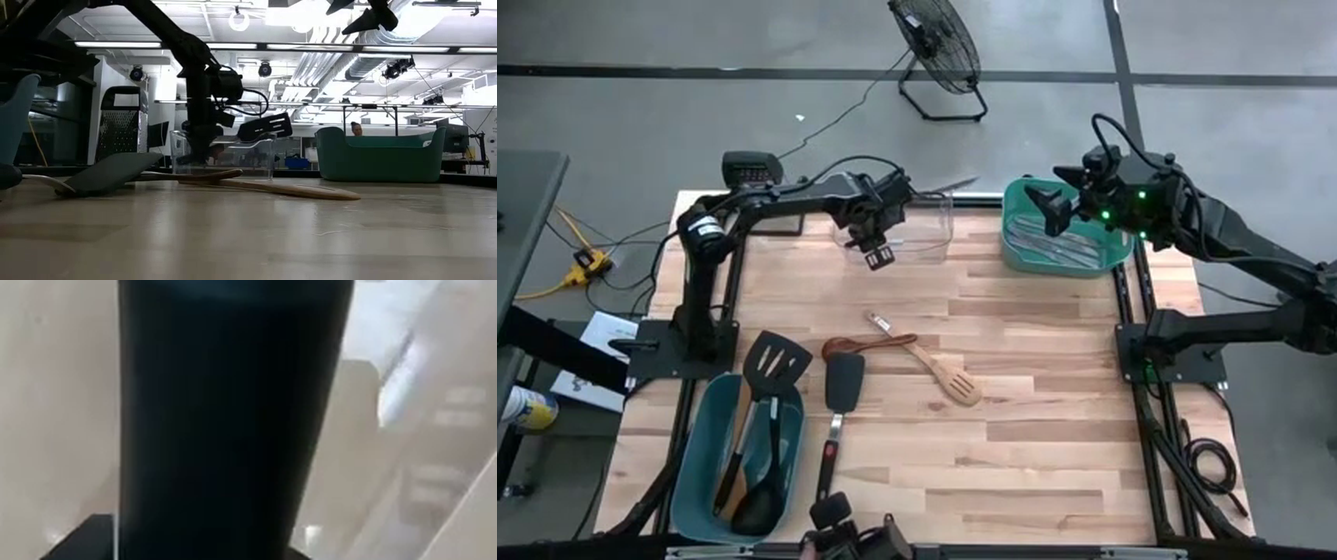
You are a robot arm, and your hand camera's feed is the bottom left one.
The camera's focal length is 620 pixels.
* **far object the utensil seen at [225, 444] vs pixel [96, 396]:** pixel [96, 396]
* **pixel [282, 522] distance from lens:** 6.4 cm
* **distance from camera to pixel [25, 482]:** 14.4 cm
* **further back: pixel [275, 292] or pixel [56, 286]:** pixel [56, 286]
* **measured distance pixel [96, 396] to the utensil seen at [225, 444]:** 9.1 cm
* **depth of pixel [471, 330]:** 13.7 cm
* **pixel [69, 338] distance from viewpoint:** 13.7 cm
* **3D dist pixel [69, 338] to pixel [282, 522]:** 9.0 cm
